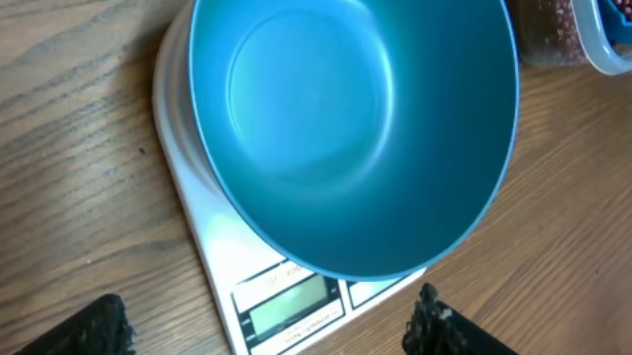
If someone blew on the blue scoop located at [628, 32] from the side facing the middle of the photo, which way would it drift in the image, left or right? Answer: right
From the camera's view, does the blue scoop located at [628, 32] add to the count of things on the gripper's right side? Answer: yes
